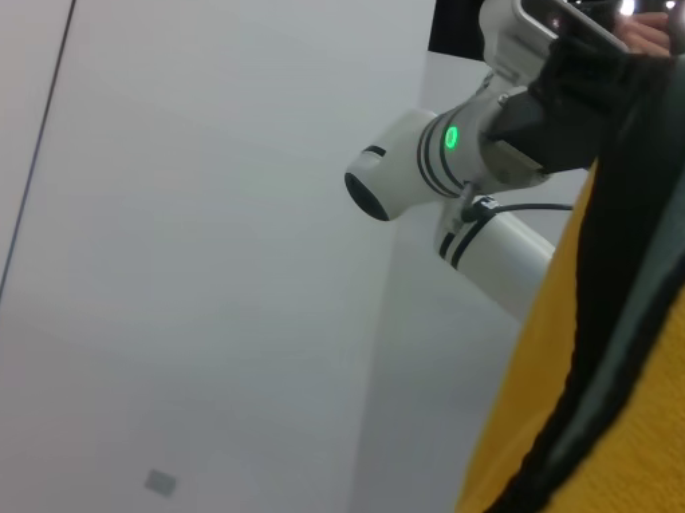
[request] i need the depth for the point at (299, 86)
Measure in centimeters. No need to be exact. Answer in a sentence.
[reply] I'd estimate 89 cm.
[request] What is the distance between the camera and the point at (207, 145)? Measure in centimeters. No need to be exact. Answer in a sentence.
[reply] I'd say 85 cm.
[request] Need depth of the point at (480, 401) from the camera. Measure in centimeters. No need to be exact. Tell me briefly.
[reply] About 137 cm.
